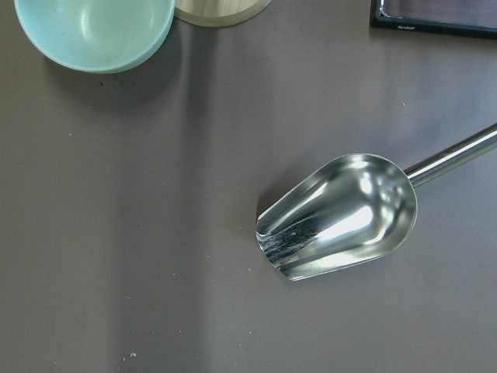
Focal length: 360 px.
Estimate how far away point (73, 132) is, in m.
0.356
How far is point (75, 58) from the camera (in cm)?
32.6
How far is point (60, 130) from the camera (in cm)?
35.6
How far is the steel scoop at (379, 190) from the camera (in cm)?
32.3
